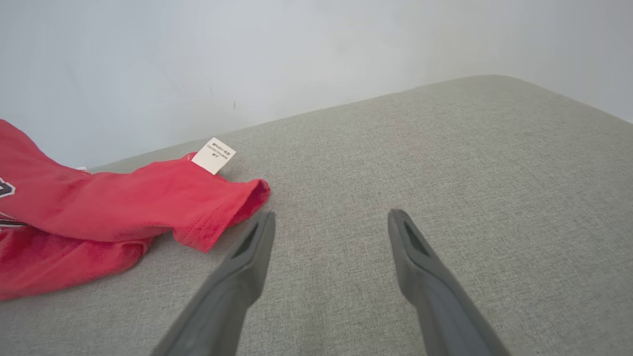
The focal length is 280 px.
the tag seen at (216, 153) distance to camera (millimeters): 258
the tag seen at (216, 153) grasp width (millimeters): 30
the garment seen at (93, 214) distance to camera (millimeters): 207
